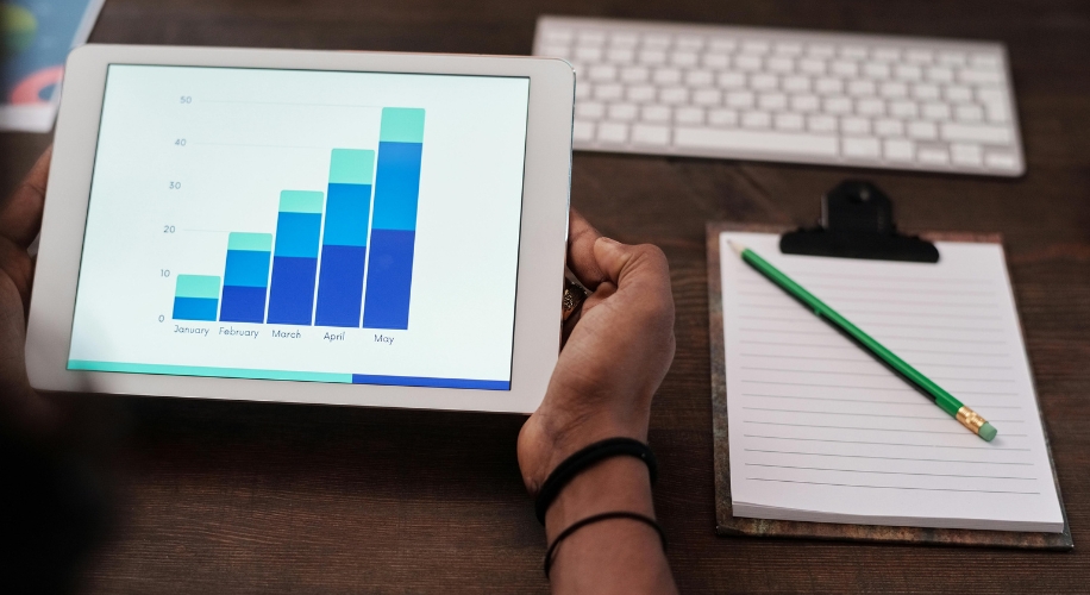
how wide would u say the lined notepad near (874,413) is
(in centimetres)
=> 15 cm
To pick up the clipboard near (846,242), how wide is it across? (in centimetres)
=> 18 cm
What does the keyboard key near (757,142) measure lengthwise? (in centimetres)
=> 10 cm
